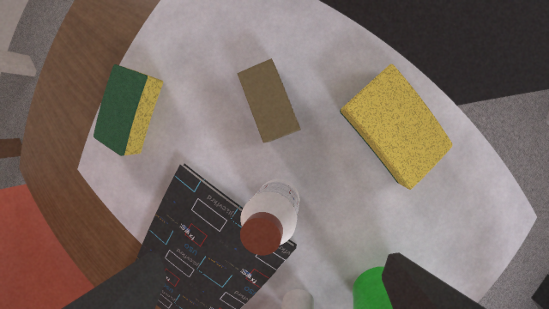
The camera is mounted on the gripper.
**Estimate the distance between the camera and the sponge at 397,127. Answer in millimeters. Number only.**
198

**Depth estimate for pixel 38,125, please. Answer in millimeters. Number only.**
329

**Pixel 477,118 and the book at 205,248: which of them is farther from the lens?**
pixel 477,118

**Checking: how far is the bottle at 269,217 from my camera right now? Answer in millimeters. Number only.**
161

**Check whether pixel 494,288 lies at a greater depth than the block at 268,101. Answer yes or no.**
Yes.

